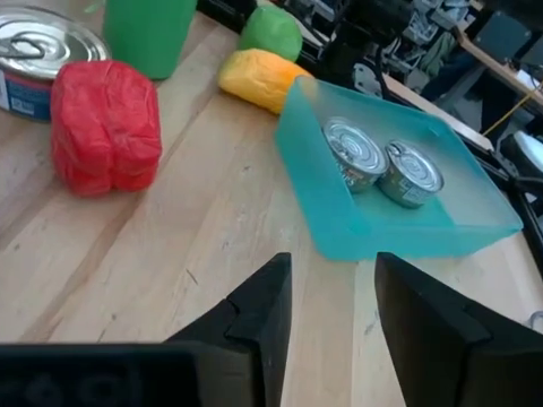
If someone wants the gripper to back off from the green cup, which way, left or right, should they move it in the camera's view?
right

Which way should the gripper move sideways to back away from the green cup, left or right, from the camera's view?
right

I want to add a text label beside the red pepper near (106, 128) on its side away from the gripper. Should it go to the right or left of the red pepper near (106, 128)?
left

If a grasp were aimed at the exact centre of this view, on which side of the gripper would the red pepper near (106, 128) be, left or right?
left

